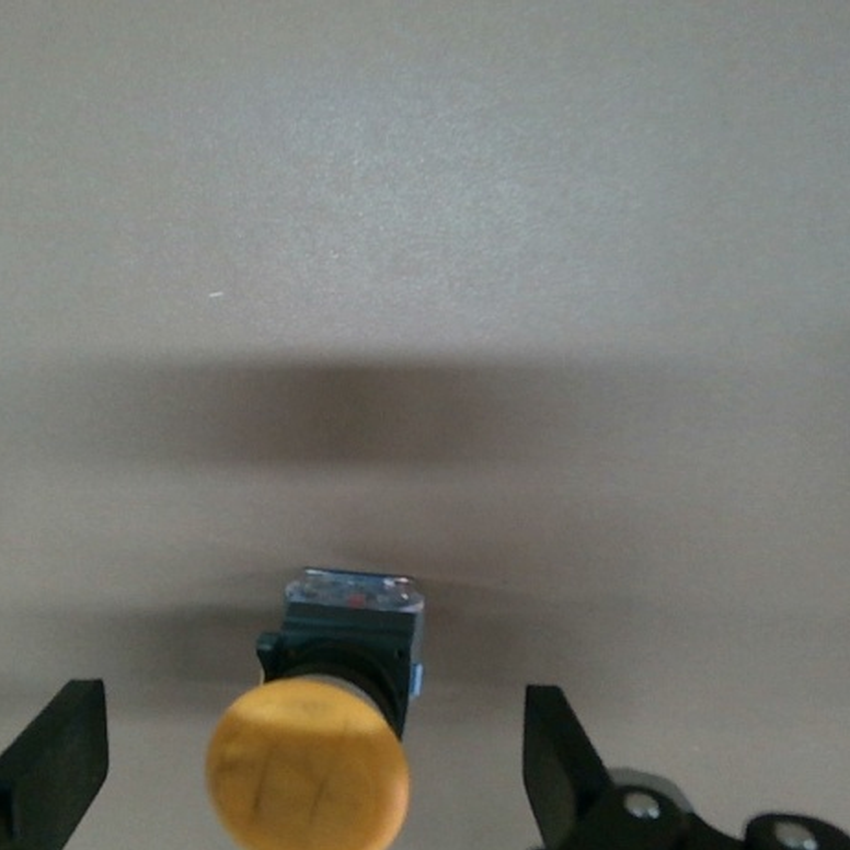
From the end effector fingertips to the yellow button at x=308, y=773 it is 3.6 cm.
